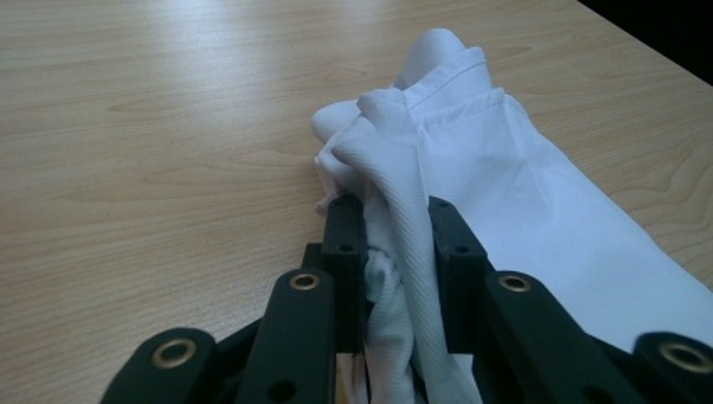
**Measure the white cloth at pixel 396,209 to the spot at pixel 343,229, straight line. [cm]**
1.3 cm.

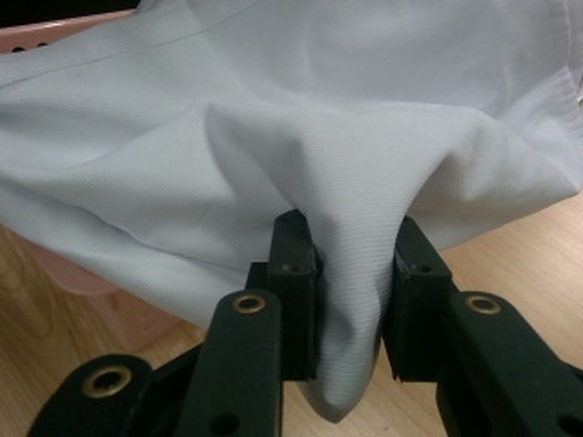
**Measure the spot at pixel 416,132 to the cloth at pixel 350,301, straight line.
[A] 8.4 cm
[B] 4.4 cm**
B

